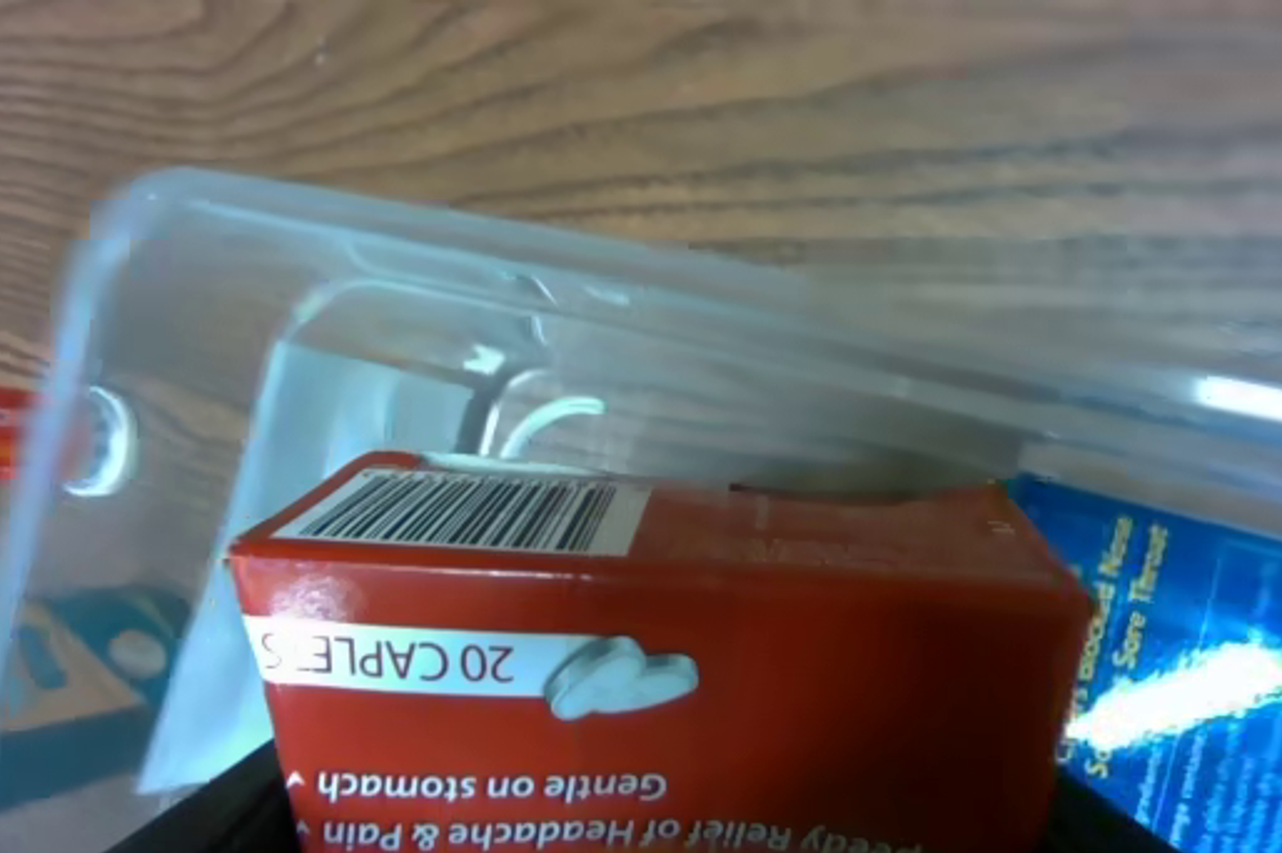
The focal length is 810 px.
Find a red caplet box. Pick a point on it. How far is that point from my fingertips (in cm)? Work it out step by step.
Where the fingertips would meet: at (639, 742), depth ≈ 9.5 cm
Red caplet box: at (634, 687), depth ≈ 6.1 cm
Ahead = object depth - fingertip depth = 6.1 - 9.5 = -3.4 cm
Right of the fingertips ≈ 0.0 cm
Down from the fingertips ≈ -1.7 cm
Total distance = √(ahead² + right² + down²) = √((-3.4)² + 0.0² + (-1.7)²) = 3.8 cm
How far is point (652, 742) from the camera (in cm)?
6.3
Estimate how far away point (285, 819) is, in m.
0.070
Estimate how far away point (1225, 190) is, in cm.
14.9
